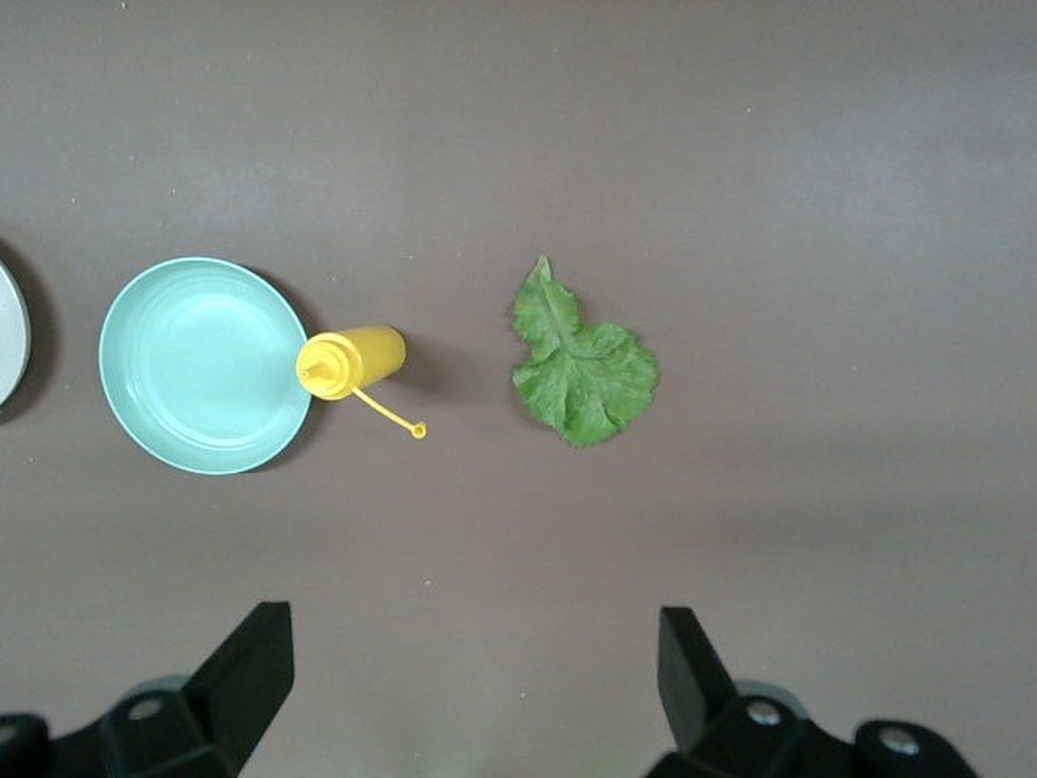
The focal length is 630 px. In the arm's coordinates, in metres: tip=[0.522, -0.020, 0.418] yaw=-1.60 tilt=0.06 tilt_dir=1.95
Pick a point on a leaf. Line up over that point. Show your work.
Leaf: pixel (588, 380)
Spot straight below the gripper: (530, 395)
Gap right in the image ≈ 0.054 m
Gap up in the image ≈ 0.013 m
Image right, in the arm's axes = (cos(yaw), sin(yaw)) = (cos(-1.60), sin(-1.60)) = (-0.029, -1.000)
Image up, in the arm's axes = (-sin(yaw), cos(yaw)) = (1.000, -0.029)
Move = gap right × image right + gap up × image up = 0.054 × (-0.029, -1.000) + 0.013 × (1.000, -0.029) = (0.011, -0.054) m
Target = tip + move = (0.522, -0.020) + (0.011, -0.054) = (0.533, -0.074) m
Distance to move = √(0.011² + (-0.054)²) = 0.055 m
Lined up before the move (within 0.02 m)? 0.055 ≥ 0.02, so no
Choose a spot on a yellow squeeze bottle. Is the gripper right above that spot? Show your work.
Yellow squeeze bottle: pixel (341, 363)
Spot straight below the gripper: (530, 395)
Gap right in the image ≈ -0.124 m
Gap up in the image ≈ 0.042 m
Image right, in the arm's axes = (cos(yaw), sin(yaw)) = (cos(-1.60), sin(-1.60)) = (-0.029, -1.000)
Image up, in the arm's axes = (-sin(yaw), cos(yaw)) = (1.000, -0.029)
Move = gap right × image right + gap up × image up = -0.124 × (-0.029, -1.000) + 0.042 × (1.000, -0.029) = (0.046, 0.123) m
Target = tip + move = (0.522, -0.020) + (0.046, 0.123) = (0.568, 0.103) m
Distance to move = √(0.046² + 0.123²) = 0.131 m
Lined up (within 0.02 m)? 0.131 ≥ 0.02, so no
